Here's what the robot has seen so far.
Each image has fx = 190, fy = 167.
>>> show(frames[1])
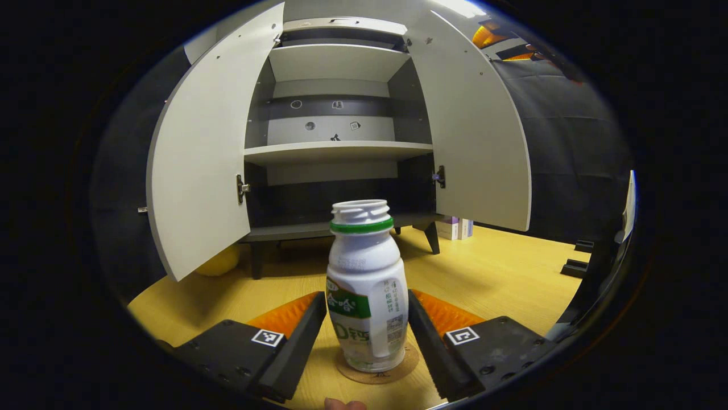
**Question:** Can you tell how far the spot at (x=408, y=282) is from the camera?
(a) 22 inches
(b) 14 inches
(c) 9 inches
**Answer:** b

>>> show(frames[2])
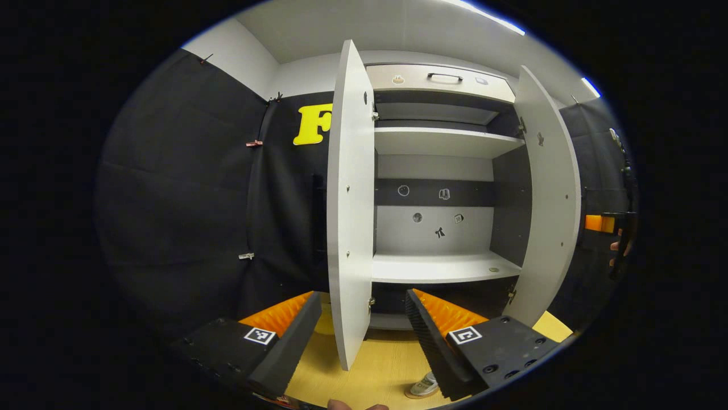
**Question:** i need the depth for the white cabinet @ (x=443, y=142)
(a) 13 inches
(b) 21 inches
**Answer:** b

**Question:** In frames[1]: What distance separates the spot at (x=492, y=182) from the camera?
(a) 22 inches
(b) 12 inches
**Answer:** b

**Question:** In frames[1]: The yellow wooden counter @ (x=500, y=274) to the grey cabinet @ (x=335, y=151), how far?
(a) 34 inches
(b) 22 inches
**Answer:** b

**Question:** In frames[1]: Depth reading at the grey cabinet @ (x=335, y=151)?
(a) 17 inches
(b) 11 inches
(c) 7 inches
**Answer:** a

